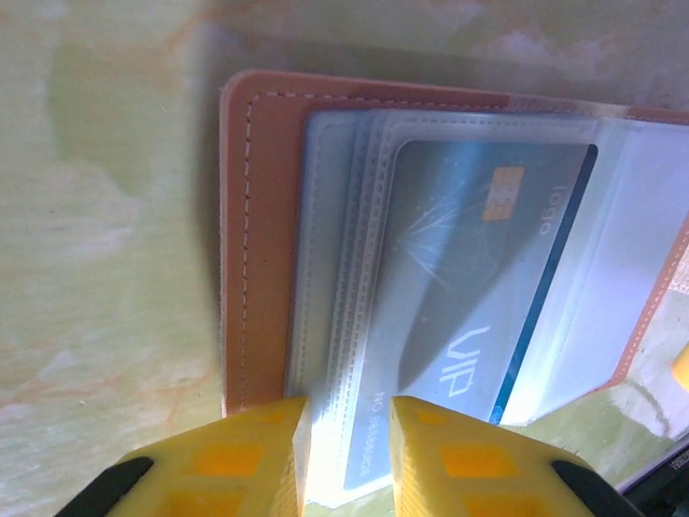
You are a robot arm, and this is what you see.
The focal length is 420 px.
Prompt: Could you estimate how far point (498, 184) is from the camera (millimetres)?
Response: Around 82 mm.

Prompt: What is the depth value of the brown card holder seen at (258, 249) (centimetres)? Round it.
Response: Around 7 cm.

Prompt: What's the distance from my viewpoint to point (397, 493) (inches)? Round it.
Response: Around 3 in.

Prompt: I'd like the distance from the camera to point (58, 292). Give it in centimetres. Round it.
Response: Around 6 cm.

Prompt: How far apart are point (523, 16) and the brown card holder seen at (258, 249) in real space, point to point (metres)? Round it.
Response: Around 0.07 m.

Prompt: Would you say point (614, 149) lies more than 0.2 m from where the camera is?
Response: No.

